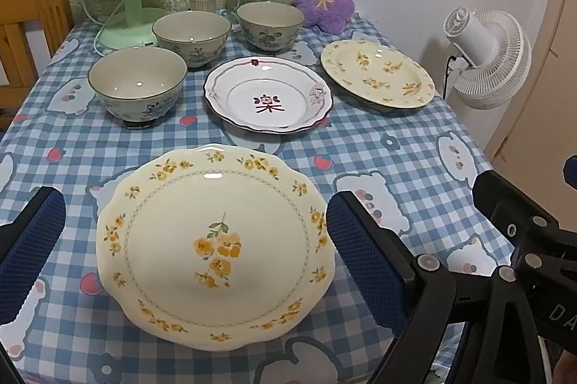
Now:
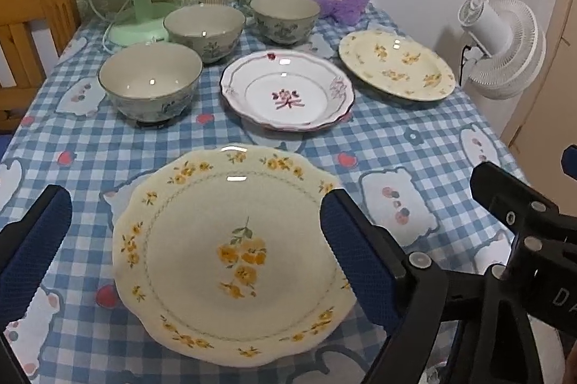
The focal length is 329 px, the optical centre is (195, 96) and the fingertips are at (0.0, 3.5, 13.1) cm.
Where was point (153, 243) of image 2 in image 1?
[134, 234]
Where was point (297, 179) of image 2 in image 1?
[272, 178]
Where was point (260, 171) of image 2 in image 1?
[238, 170]
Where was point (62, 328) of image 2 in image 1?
[47, 312]
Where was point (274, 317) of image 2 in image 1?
[246, 306]
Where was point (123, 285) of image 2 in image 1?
[105, 273]
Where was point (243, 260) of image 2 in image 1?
[218, 253]
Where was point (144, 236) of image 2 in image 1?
[126, 228]
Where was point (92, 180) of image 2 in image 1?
[79, 175]
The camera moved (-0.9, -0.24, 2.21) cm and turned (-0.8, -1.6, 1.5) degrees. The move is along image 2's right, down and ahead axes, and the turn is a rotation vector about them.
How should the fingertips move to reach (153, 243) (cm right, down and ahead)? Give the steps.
Same point in image 1: (134, 234)
Lens distortion: significant, but it mostly cancels in the depth
Without the rotation = (134, 234) rotated by (0.8, 1.6, -1.5) degrees = (147, 229)
Parallax in y = 229 − 243 = -14 px
Pixels from centre = 229 − 96 = 133 px
Depth = (focal length × move down − pixels from centre × move ahead) / parallax = (329 × (-0.24) − 133 × 2.21) / (-14) = (-78.96 − 293.93) / (-14) = -372.89 / (-14) = 26.6 cm
Right of the camera ≈ -3.7 cm
Down from the camera ≈ 12.8 cm
Offset = (right, down, depth) − fingertips = (-3.7, 12.8, 26.6) − (0.0, 3.5, 13.1) = (-3.7, 9.3, 13.5) cm
Between the fingers? no
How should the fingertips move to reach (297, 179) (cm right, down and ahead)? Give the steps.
Same point in image 1: (272, 178)
Lens distortion: too large to triangulate
Depth by eye ≈ 30.5 cm
Right of the camera ≈ 10.0 cm
Down from the camera ≈ 8.1 cm
Offset = (right, down, depth) − fingertips = (10.0, 8.1, 30.5) − (0.0, 3.5, 13.1) = (10.0, 4.6, 17.4) cm
Between the fingers? no
